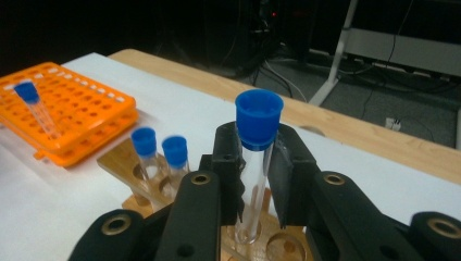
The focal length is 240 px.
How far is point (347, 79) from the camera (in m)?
1.719
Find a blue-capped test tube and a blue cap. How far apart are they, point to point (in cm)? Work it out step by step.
Blue-capped test tube: pixel (24, 89), depth ≈ 23.1 cm
Blue cap: pixel (258, 102), depth ≈ 7.1 cm
Offset in the image plane ≈ 21.3 cm
Depth offset = 23.1 − 7.1 = 16.0 cm
Straight-line distance = √(offset in the image plane² + depth offset²) = √(21.3² + 16.0²) = 26.6 cm
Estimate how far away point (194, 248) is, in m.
0.046
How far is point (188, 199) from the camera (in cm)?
6.1
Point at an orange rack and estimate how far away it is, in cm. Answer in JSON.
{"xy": [91, 111], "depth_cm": 31.8}
